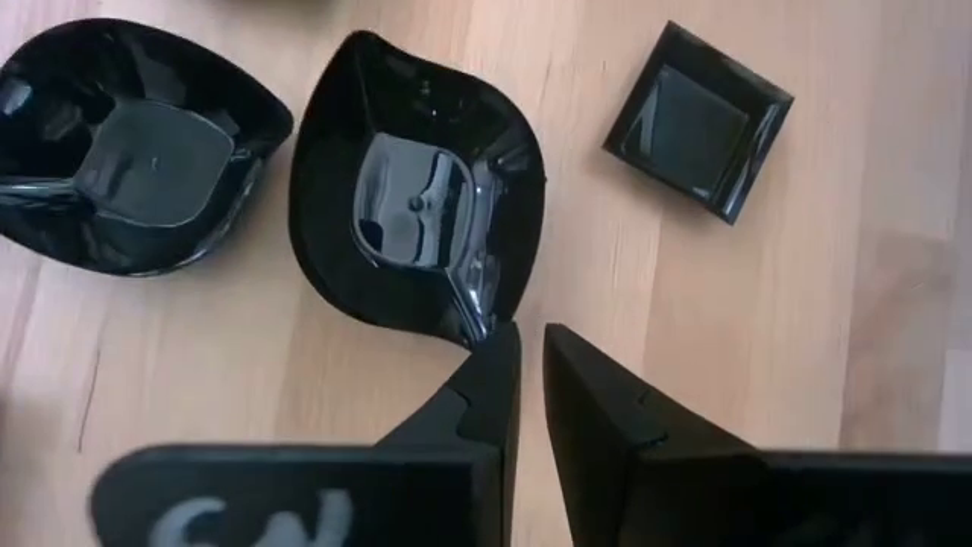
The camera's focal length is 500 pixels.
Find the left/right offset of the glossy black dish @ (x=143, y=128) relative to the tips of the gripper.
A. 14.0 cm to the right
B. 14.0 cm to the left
B.
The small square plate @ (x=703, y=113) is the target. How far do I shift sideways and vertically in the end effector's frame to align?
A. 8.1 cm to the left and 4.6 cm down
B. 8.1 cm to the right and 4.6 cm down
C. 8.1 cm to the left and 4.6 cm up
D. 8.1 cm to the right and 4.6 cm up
D.
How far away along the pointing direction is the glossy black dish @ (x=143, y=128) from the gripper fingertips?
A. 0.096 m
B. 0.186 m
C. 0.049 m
A.
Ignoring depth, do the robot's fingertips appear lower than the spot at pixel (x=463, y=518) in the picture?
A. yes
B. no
B.
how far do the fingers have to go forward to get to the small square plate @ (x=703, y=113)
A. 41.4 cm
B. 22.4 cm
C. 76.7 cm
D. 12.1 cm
D.
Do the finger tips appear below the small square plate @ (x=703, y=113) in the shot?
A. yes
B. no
A.
